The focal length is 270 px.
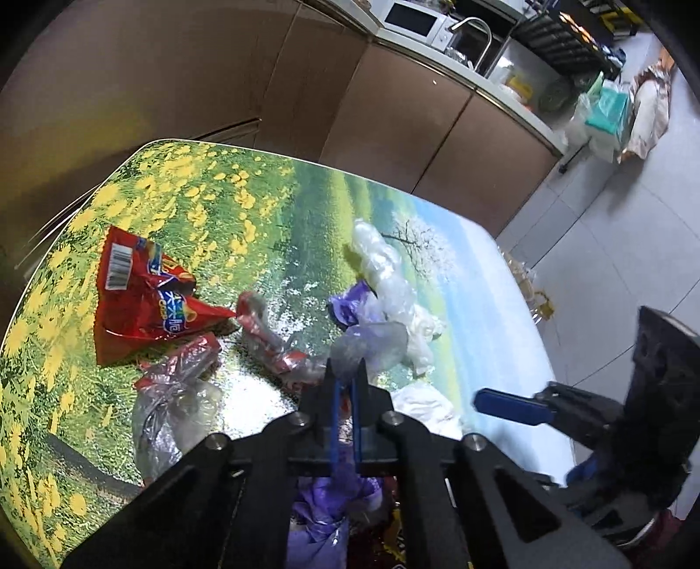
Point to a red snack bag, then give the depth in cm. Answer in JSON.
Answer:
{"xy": [140, 298], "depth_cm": 11.1}

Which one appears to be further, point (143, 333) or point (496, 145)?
point (496, 145)

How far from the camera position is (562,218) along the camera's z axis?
76.4cm

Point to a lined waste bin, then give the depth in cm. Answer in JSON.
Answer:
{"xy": [525, 280], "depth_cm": 86.2}

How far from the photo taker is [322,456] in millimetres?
65

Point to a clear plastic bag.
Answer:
(380, 272)

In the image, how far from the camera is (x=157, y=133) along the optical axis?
26.3cm

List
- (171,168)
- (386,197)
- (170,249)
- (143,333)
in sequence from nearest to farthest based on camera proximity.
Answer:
(143,333)
(170,249)
(171,168)
(386,197)

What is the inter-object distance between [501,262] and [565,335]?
548 mm

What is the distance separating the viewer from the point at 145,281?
0.11 metres

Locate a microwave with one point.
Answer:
(416, 17)

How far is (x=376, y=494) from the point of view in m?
0.10

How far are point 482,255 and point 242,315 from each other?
0.35m

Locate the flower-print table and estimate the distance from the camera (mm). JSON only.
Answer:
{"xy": [210, 205], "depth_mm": 224}

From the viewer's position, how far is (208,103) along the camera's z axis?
0.32 metres

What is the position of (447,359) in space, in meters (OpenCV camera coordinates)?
(0.088, 0.056, 0.218)

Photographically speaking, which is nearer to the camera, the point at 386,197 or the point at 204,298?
the point at 204,298

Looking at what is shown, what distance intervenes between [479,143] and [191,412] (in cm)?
116.5

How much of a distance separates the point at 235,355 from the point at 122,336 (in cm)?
7.3

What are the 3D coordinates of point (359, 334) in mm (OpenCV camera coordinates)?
(6, 19, 128)

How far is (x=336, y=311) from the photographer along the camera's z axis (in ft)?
0.64

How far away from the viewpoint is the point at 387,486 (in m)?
0.11
